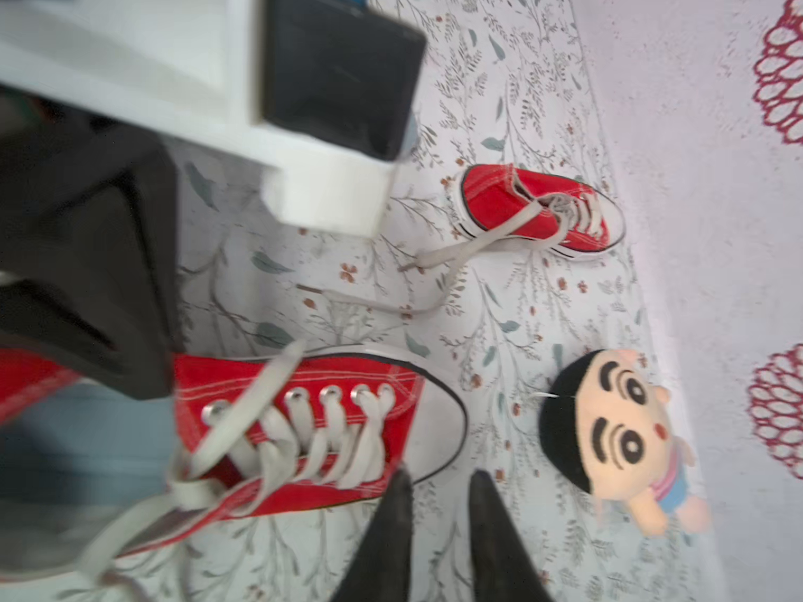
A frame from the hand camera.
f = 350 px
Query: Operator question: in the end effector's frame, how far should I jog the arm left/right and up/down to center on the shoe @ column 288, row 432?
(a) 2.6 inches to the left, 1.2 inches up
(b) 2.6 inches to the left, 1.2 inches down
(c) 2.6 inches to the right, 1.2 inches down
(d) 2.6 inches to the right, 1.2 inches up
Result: (b) 2.6 inches to the left, 1.2 inches down
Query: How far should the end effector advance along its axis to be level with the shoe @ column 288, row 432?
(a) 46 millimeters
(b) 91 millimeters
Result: (a) 46 millimeters
